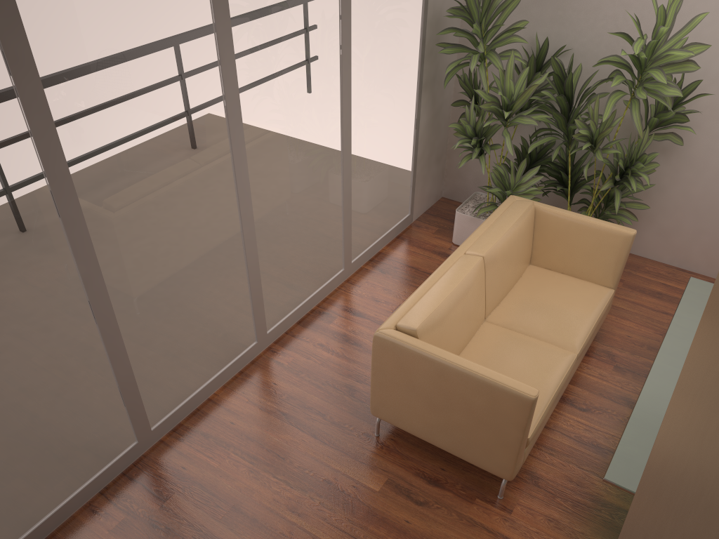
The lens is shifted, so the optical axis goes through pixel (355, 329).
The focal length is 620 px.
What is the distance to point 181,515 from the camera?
3.24 m

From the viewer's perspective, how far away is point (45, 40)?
2.24m

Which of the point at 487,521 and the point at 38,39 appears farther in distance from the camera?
the point at 487,521

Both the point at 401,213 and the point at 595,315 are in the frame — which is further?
the point at 401,213

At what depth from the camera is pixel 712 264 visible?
4850 mm

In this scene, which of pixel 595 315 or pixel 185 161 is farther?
pixel 595 315

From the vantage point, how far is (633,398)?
12.8ft

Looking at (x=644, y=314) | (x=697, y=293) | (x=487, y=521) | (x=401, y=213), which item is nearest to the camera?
(x=487, y=521)

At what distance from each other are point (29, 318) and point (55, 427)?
61 centimetres

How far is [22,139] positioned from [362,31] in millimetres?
2316

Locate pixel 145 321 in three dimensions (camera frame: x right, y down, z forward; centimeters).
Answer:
(-107, -4, 318)

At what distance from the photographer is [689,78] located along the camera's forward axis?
168 inches

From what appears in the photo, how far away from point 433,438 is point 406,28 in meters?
2.81

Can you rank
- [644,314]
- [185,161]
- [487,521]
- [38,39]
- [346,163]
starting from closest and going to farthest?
1. [38,39]
2. [185,161]
3. [487,521]
4. [346,163]
5. [644,314]

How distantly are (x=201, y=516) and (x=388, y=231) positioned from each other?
287 cm

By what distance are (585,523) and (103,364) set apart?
2.57 m

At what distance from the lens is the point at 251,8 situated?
3.01 meters

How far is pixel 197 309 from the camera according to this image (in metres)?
3.49

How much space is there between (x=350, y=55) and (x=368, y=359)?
76.0 inches

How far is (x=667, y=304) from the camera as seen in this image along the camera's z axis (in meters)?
4.64

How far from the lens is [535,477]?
3433 millimetres

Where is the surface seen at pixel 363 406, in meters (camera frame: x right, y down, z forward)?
(0.05, 0.48, 3.84)

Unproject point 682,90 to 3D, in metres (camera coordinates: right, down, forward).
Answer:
(2.15, -1.57, 4.07)
